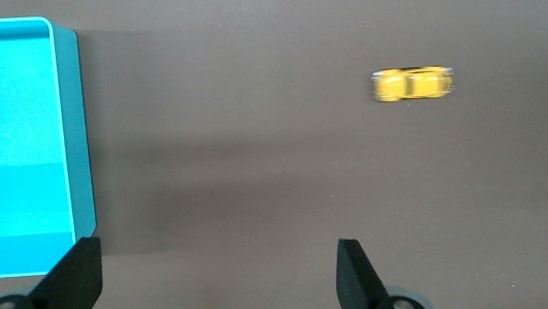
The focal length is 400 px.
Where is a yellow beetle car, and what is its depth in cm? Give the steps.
Pixel: (427, 82)
Edges: (373, 86), (453, 79)
Apparent size = sqrt((453 - 373)^2 + (86 - 79)^2) = 80 px
Physical size ≈ 12.2 cm
Depth = focal length * physical size / apparent size = 400 * 12.2 / 80 = 61.0 cm
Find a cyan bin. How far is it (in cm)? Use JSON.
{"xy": [3, 203], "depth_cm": 58.7}
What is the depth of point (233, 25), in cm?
57.2
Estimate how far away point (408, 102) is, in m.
0.600
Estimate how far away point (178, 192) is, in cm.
60.0
